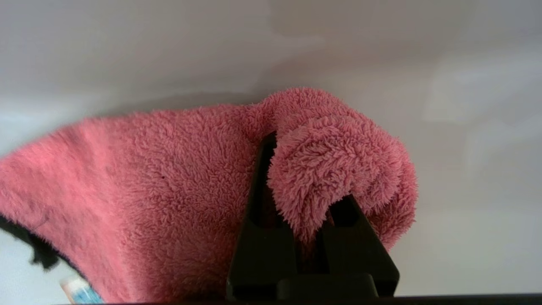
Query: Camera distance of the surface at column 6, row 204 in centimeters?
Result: 14
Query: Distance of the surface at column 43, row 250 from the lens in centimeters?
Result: 15
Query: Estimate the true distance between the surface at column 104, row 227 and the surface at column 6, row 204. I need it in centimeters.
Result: 6
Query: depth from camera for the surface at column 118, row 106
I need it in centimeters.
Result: 14
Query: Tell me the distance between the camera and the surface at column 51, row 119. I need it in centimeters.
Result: 14
